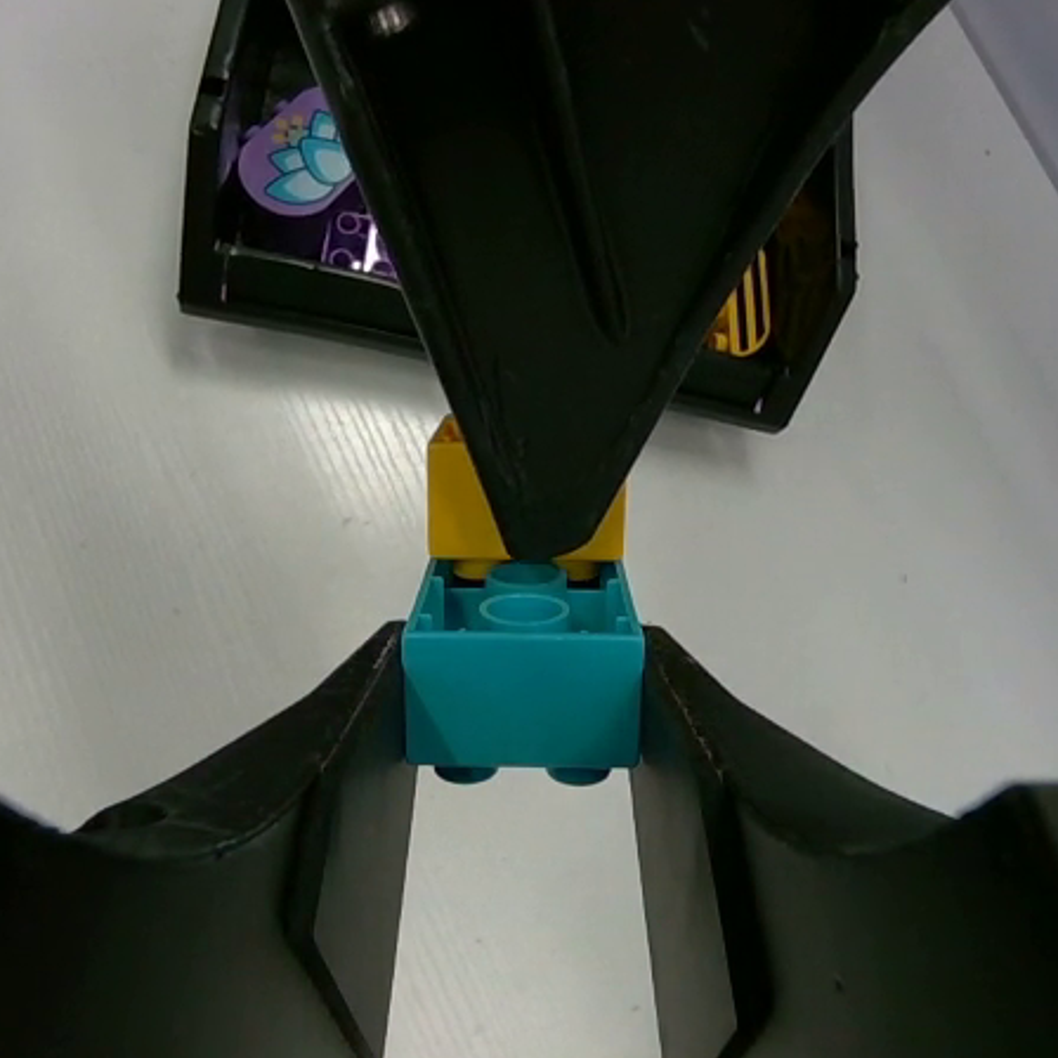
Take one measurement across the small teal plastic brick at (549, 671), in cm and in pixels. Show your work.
Real size ≈ 3.1 cm
Edge pixels: (404, 670), (640, 673)
Size in the image = √((640 - 404)² + (673 - 670)²) = 236 px
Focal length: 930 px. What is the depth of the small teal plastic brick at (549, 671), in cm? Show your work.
Distance = focal length · real size / size in the image = 930 · 3.1 / 236 = 12.2 cm
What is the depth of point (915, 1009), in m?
0.045
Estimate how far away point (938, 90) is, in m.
0.507
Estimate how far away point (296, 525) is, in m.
0.345
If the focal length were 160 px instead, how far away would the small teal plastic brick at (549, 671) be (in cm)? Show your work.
Distance = focal length · real size / size in the image = 160 · 3.1 / 236 = 2.1 cm
